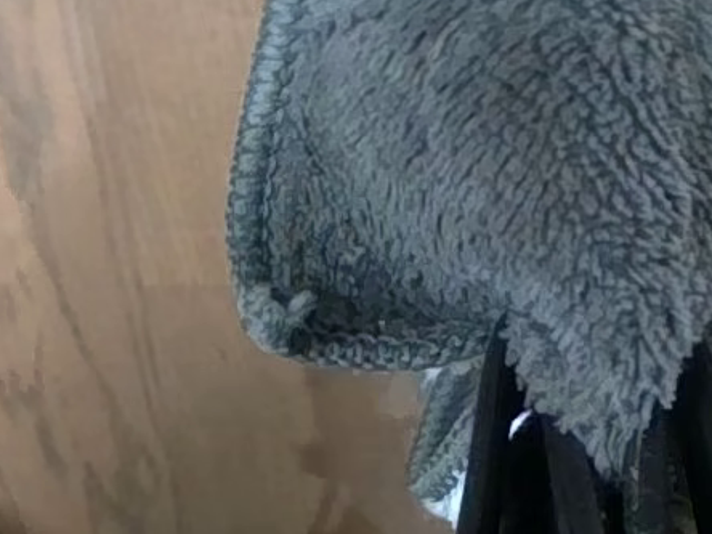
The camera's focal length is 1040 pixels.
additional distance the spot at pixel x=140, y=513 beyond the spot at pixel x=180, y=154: 73 millimeters.
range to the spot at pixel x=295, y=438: 508 millimeters.
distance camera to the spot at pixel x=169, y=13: 445 millimeters.
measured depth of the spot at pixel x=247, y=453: 515 millimeters.
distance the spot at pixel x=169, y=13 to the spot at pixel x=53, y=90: 62 millimeters.
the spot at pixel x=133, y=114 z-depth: 463 millimeters.
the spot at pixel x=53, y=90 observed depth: 466 millimeters.
